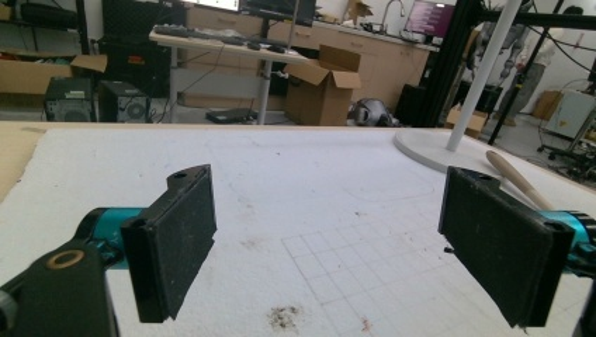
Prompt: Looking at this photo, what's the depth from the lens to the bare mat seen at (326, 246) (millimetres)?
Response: Estimated at 273 mm.

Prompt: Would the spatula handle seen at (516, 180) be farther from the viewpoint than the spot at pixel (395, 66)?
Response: No

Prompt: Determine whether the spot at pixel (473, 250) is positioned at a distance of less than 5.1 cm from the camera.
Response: No

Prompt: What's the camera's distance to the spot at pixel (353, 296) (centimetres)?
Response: The spot at pixel (353, 296) sits about 22.6 cm away.

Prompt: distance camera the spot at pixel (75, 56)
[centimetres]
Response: I'd say 223.7 cm.

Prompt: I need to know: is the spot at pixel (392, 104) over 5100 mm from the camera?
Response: No

